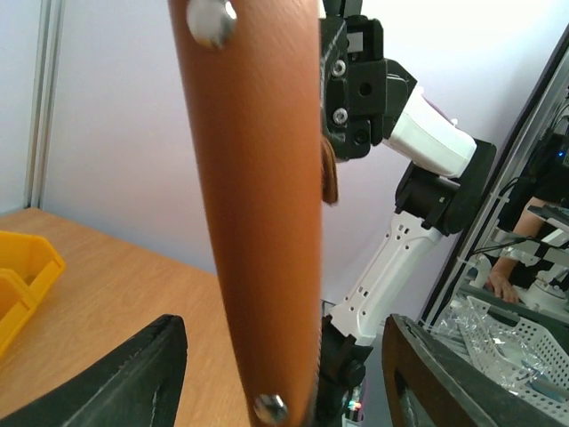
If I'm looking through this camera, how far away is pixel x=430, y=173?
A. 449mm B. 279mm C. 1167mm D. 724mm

A

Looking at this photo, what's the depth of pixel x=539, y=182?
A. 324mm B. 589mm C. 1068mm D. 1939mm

B

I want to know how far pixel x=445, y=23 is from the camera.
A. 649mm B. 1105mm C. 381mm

A

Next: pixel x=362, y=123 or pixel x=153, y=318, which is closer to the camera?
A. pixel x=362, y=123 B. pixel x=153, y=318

A

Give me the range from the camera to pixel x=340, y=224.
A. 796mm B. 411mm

A

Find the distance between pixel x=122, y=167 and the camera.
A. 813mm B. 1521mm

A

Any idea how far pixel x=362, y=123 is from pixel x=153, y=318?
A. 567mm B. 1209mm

A

